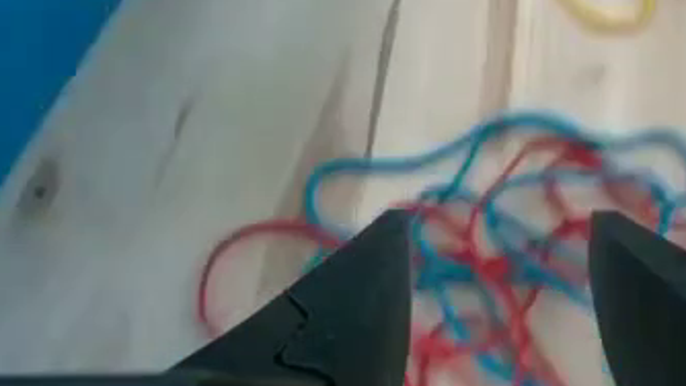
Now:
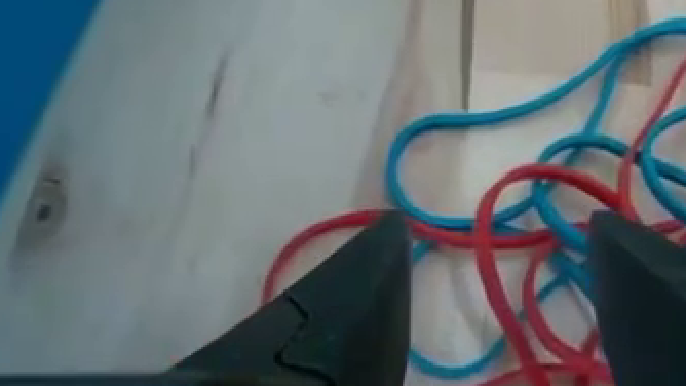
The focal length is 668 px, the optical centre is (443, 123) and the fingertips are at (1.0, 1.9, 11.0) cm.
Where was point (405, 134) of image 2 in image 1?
[323, 169]
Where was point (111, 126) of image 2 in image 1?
[98, 135]
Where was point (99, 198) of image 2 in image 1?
[84, 188]
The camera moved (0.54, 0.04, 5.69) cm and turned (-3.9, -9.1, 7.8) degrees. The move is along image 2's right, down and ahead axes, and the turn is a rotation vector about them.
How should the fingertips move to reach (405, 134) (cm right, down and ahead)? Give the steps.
Same point in image 1: (323, 169)
Lens distortion: small
With the camera's turn undone = (323, 169) rotated by (3.9, 9.1, -7.8) degrees = (434, 132)
Parallax in x = 434 - 405 = 29 px
Pixels from centre = 434 - 443 = -9 px
Depth = (focal length * move right - pixels from centre * move ahead) / parallax = (668 * 0.54 - (-9) * 5.69) / 29 = (360.72 - (-51.21)) / 29 = 411.93 / 29 = 14.2 cm
Right of the camera = (x - centre x) * depth / focal length = (405 - 443) * 14.2 / 668 = -0.8 cm
Down from the camera = (y - centre y) * depth / focal length = (134 - 123) * 14.2 / 668 = 0.2 cm
From the fingertips = (right, down, depth) - fingertips = (-0.8, 0.2, 14.2) - (1.0, 1.9, 11.0) = (-1.8, -1.7, 3.2) cm
Would the fingertips close on that exact spot? no
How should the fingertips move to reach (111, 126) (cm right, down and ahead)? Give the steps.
Same point in image 1: (98, 135)
Lens distortion: small
With the camera's turn undone = (98, 135) rotated by (3.9, 9.1, -7.8) degrees = (225, 127)
Parallax in x = 225 - 111 = 114 px
Pixels from centre = 225 - 443 = -218 px
Depth = (focal length * move right - pixels from centre * move ahead) / parallax = (668 * 0.54 - (-218) * 5.69) / 114 = (360.72 - (-1240.42)) / 114 = 1601.14 / 114 = 14.0 cm
Right of the camera = (x - centre x) * depth / focal length = (111 - 443) * 14.0 / 668 = -7.0 cm
Down from the camera = (y - centre y) * depth / focal length = (126 - 123) * 14.0 / 668 = 0.1 cm
From the fingertips = (right, down, depth) - fingertips = (-7.0, 0.1, 14.0) - (1.0, 1.9, 11.0) = (-8.0, -1.8, 3.0) cm
Would the fingertips close on that exact spot? no
